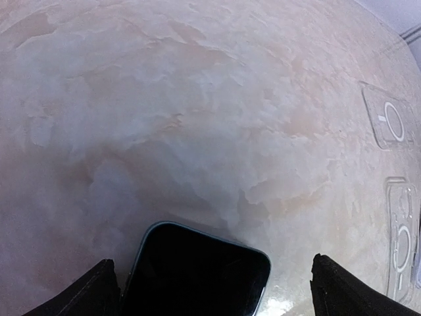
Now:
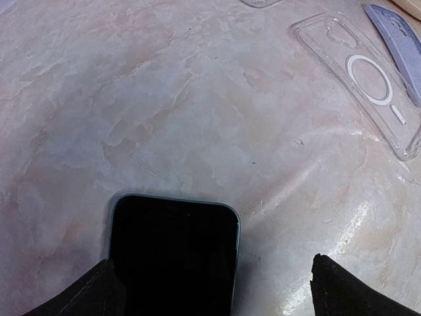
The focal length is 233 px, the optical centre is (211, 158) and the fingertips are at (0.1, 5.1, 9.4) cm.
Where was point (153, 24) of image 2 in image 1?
[319, 99]
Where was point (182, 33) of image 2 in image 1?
[334, 131]
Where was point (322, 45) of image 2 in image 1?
[394, 206]
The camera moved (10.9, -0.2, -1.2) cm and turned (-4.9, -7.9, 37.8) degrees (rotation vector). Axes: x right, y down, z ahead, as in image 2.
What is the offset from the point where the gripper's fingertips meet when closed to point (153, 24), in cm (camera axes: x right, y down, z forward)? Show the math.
Match in image 1: (319, 99)
Lens distortion: too large to triangulate
Depth by eye: about 17.3 cm
Right of the camera: about -5.0 cm
Down from the camera: about -11.5 cm
Offset = (right, down, depth) - fingertips = (-5.0, -11.5, 17.3) - (0.1, 5.1, 9.4) = (-5.1, -16.6, 7.9) cm
If I closed now, would that point be between the fingertips? no
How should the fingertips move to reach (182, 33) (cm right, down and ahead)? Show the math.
Match in image 1: (334, 131)
Lens distortion: too large to triangulate
Depth by eye: about 17.0 cm
Right of the camera: about -2.3 cm
Down from the camera: about -10.1 cm
Offset = (right, down, depth) - fingertips = (-2.3, -10.1, 17.0) - (0.1, 5.1, 9.4) = (-2.4, -15.2, 7.6) cm
If I closed now, would that point be between the fingertips? no
